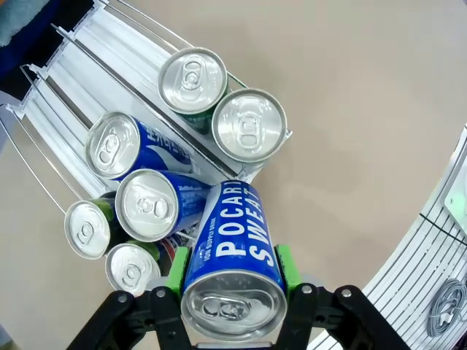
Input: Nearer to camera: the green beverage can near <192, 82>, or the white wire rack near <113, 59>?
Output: The green beverage can.
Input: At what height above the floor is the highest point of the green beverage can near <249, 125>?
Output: 0.14 m.
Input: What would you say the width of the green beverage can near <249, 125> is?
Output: 0.05 m.
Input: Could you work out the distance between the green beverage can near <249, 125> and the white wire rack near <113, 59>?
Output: 0.27 m.
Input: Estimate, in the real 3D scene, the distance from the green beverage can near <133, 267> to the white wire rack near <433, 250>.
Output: 0.57 m.
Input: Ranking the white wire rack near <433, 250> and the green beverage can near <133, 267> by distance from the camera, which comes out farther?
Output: The white wire rack.
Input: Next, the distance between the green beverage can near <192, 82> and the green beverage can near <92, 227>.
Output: 0.15 m.
